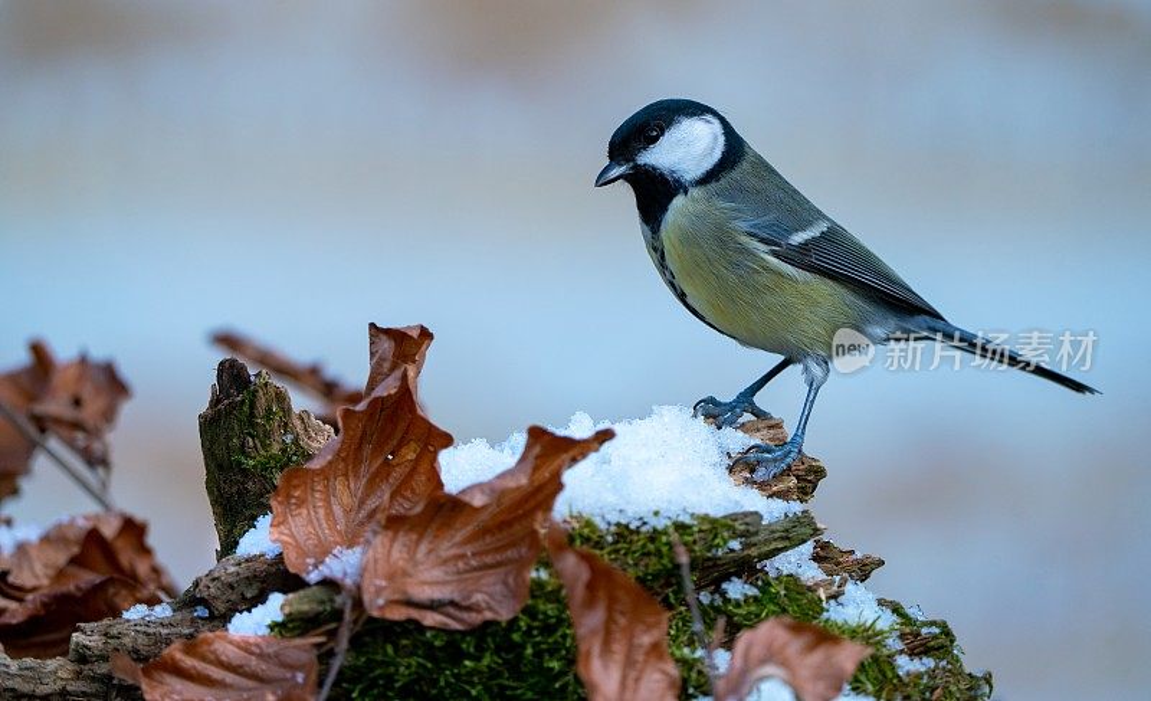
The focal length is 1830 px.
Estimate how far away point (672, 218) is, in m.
0.443
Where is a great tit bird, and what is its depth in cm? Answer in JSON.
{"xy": [764, 259], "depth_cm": 43.8}
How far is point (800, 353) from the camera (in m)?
0.439
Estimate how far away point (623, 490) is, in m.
0.311
